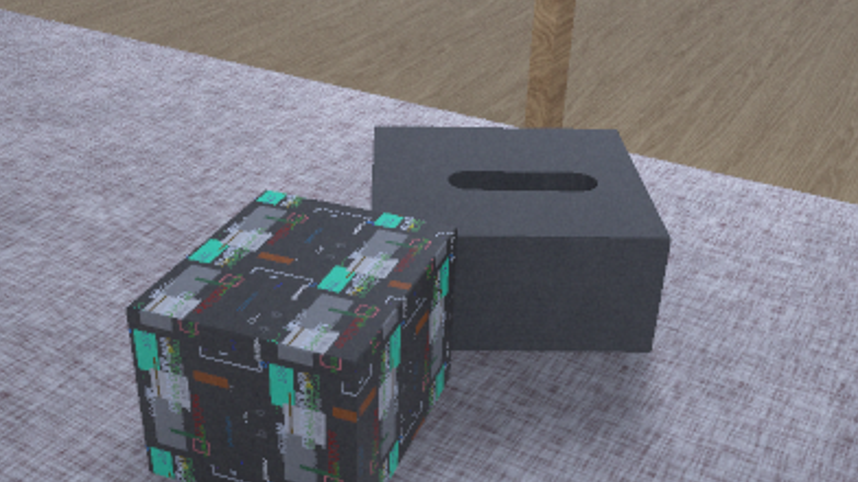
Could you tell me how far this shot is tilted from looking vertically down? 61 degrees.
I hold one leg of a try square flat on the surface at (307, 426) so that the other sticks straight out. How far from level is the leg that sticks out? 0 degrees.
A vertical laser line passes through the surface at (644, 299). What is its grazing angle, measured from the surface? 0 degrees.
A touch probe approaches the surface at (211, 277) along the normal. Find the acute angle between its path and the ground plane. 90 degrees.
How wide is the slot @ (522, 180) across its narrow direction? 26 mm.
